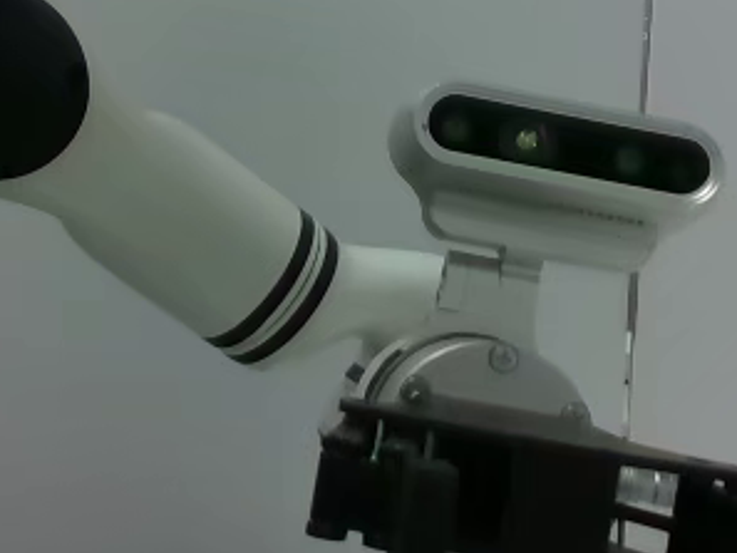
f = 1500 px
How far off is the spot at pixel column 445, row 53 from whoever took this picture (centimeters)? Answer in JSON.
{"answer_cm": 78.1}
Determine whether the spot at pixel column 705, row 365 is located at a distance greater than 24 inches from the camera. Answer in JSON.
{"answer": true}
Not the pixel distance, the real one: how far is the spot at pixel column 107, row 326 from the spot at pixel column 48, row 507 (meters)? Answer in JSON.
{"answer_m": 0.108}
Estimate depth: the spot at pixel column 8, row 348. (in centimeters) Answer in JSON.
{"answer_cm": 81.9}
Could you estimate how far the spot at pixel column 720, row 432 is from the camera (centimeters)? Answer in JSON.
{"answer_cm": 81.7}
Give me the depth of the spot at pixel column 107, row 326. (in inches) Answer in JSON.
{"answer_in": 32.1}
